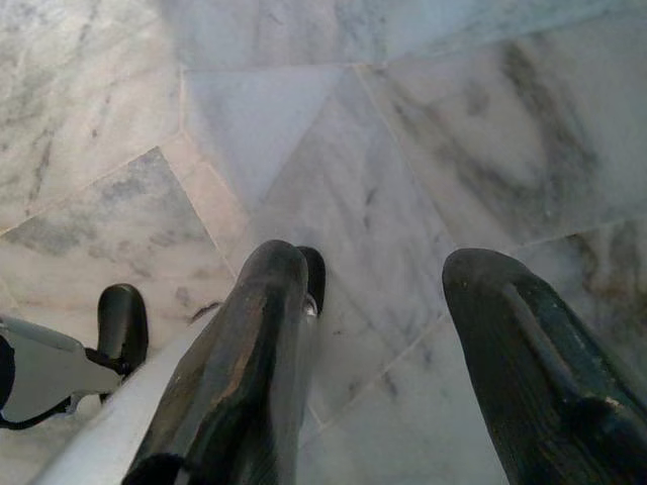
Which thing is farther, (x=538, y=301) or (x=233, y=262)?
(x=233, y=262)

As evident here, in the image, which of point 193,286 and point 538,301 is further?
point 193,286

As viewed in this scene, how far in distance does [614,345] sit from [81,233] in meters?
0.867

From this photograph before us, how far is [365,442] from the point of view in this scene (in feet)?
2.103

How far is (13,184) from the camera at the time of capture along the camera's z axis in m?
0.639

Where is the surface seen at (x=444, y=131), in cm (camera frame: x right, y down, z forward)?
(18.7, -16.6, 63.6)

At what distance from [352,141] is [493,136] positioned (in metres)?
0.221

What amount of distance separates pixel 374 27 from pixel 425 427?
0.630 m

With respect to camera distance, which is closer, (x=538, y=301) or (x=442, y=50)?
(x=538, y=301)

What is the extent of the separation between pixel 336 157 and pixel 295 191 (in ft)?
0.269

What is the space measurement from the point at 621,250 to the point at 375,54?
49.8cm

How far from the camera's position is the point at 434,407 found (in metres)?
0.642

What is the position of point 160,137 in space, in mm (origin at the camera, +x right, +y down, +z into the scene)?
(-255, -157, 636)

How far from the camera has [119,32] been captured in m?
0.639

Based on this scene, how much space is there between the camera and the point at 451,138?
2.087 ft

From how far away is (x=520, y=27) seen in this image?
63.7 centimetres

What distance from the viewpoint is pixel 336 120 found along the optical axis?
0.633 meters

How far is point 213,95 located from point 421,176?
346mm

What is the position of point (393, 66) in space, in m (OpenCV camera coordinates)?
(0.108, -0.267, 0.633)

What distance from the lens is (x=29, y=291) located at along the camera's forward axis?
63.9cm

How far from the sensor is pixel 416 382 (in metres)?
0.640
